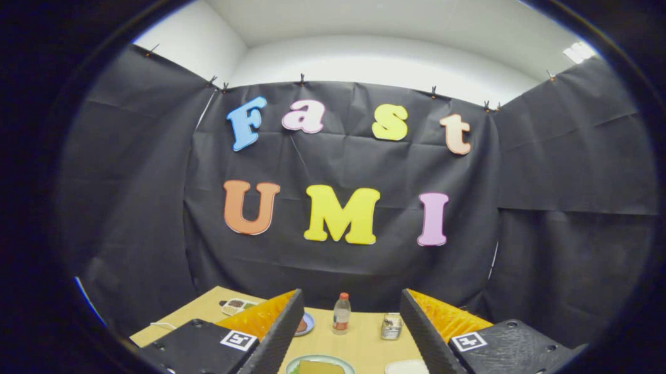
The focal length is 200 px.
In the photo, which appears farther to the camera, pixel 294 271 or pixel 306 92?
pixel 306 92

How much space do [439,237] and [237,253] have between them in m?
1.07

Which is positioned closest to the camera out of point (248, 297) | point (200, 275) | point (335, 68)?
point (248, 297)

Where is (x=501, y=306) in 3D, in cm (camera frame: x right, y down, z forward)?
(84.6, 68.8, 56.4)

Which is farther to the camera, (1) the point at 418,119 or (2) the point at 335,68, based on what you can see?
(2) the point at 335,68

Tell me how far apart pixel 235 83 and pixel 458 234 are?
1858mm

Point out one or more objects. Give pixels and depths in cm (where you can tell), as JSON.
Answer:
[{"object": "small bottle", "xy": [341, 313], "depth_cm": 57.8}, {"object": "table", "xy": [363, 345], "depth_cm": 50.6}, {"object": "can", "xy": [391, 326], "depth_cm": 55.2}, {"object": "pale tray", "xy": [408, 373]}]

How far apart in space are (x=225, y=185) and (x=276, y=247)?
47.7 cm

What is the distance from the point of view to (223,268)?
914 millimetres

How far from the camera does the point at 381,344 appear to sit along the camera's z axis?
1.664 ft

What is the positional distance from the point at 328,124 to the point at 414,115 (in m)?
0.49

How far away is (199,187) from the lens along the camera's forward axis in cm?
99.8

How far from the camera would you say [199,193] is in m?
0.99

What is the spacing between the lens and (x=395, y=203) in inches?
37.99

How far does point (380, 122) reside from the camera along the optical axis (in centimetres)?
102.8

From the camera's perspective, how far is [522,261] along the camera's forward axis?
56.9cm

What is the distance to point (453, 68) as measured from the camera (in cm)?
106.0

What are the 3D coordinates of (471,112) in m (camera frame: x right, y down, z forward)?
(0.846, -0.576, 0.971)
